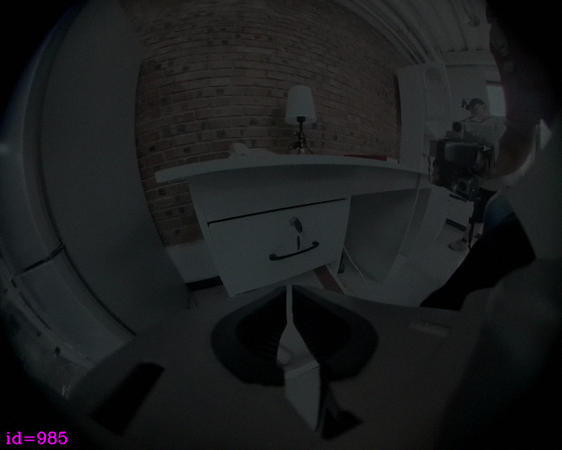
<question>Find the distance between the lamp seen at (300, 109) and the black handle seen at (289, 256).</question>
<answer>Approximately 66.1 centimeters.</answer>
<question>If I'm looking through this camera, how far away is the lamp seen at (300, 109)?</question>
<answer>About 51.5 centimeters from the camera.</answer>
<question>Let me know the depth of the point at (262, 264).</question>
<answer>Around 28.8 centimeters.</answer>
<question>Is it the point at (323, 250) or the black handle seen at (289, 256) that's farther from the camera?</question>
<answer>The point at (323, 250) is more distant.</answer>
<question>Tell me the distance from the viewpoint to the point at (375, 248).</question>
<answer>The camera is 80.2 centimeters from the point at (375, 248).</answer>
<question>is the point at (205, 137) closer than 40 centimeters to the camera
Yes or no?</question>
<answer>No</answer>
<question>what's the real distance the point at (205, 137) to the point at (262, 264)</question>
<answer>My estimate is 68.6 centimeters.</answer>
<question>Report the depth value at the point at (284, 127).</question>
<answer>The camera is 67.1 centimeters from the point at (284, 127).</answer>
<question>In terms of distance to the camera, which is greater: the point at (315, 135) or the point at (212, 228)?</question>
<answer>The point at (315, 135) is more distant.</answer>
